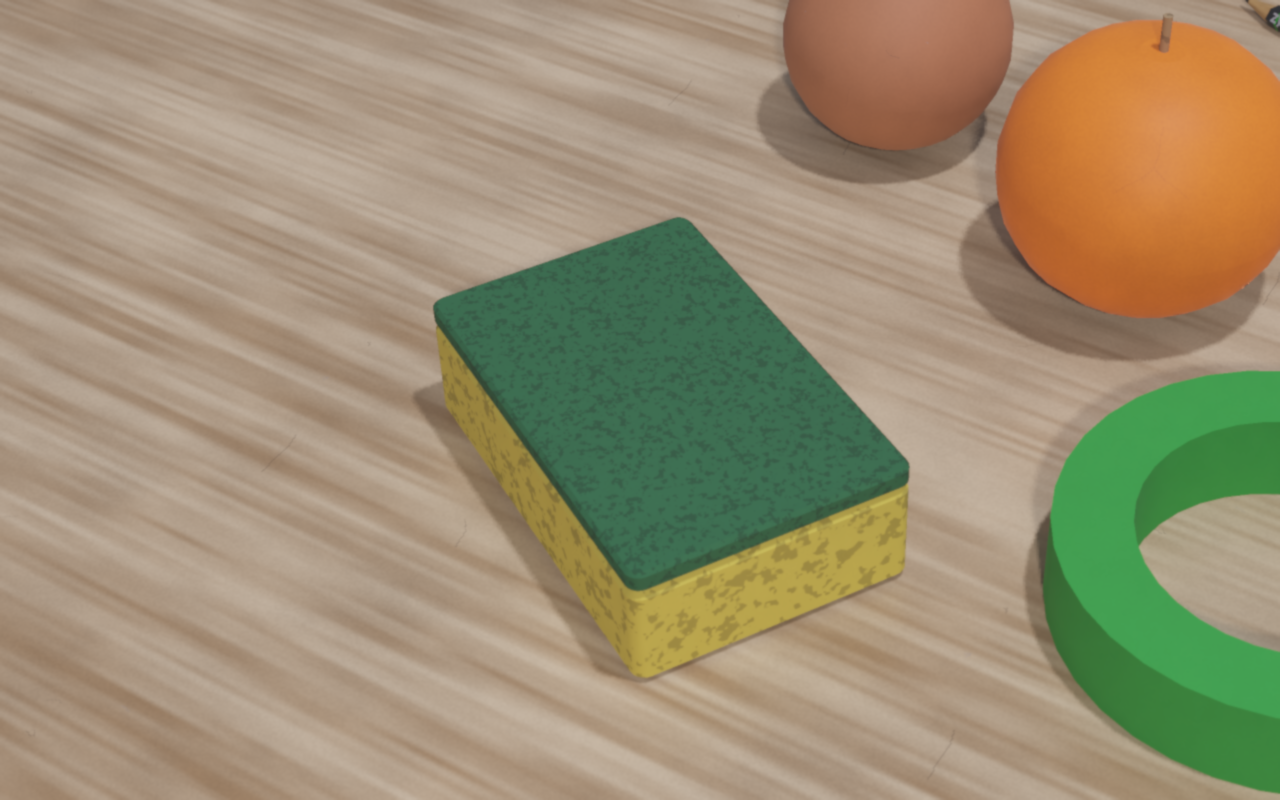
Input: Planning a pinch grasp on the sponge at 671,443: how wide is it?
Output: 3.1 inches
